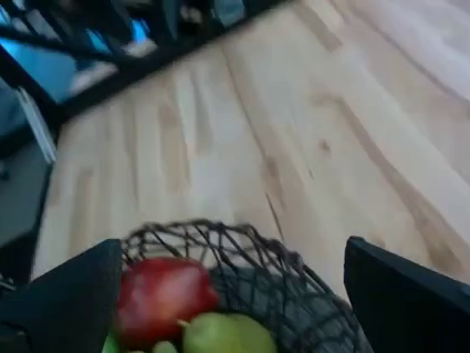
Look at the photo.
Query: If the gripper shifted slightly left, as seen from its camera, would its distance to the red fruit at (167, 291) become larger or smaller?
Result: Smaller.
Query: Suppose a hand presses on the camera-view left side of the red fruit at (167, 291) and shoves it sideways; will the red fruit at (167, 291) go toward the gripper or away from the gripper?
Result: Toward the gripper.
